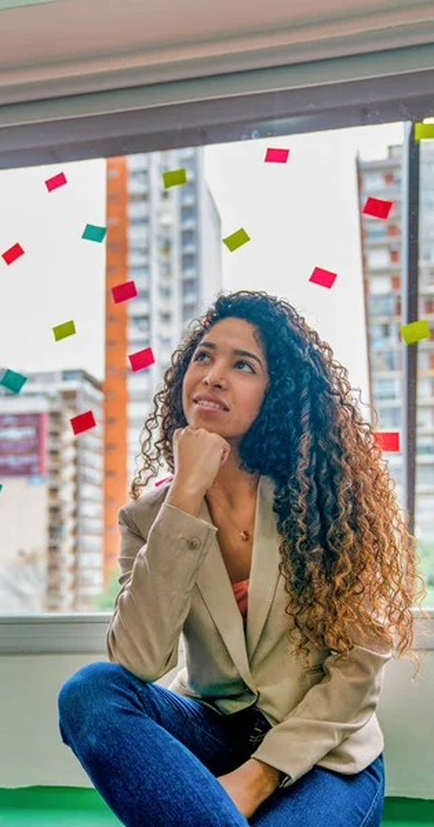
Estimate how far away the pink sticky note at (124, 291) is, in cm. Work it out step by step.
Endpoints: (112, 297), (136, 287)
Actual size: about 7.2 cm
Size in the image = sqrt((136 - 112)^2 + (297 - 287)^2) = 26 px
Focal length: about 740 px
Distance from the camera = focal length * actual size / size in the image = 740 * 7.2 / 26 = 204.9 cm
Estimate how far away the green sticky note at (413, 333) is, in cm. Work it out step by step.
Endpoints: (401, 336), (429, 328)
Actual size: about 7.6 cm
Size in the image = sqrt((429 - 401)^2 + (336 - 328)^2) = 29 px
Distance from the camera = focal length * actual size / size in the image = 740 * 7.6 / 29 = 193.9 cm
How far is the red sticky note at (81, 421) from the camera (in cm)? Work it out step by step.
Endpoints: (71, 428), (95, 418)
Actual size: about 7.1 cm
Size in the image = sqrt((95 - 71)^2 + (428 - 418)^2) = 26 px
Distance from the camera = focal length * actual size / size in the image = 740 * 7.1 / 26 = 202.1 cm
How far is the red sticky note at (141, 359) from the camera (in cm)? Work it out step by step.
Endpoints: (129, 365), (153, 355)
Actual size: about 7.2 cm
Size in the image = sqrt((153 - 129)^2 + (365 - 355)^2) = 26 px
Distance from the camera = focal length * actual size / size in the image = 740 * 7.2 / 26 = 204.9 cm
